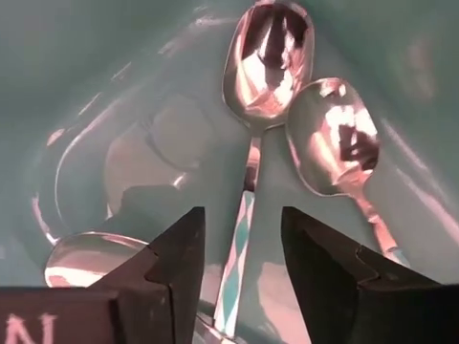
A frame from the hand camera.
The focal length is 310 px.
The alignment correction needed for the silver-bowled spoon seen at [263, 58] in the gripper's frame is 7 mm right and 53 mm up.
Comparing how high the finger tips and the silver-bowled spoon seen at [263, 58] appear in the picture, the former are lower.
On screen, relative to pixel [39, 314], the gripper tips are higher.
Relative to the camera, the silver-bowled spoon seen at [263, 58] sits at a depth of 125 mm.
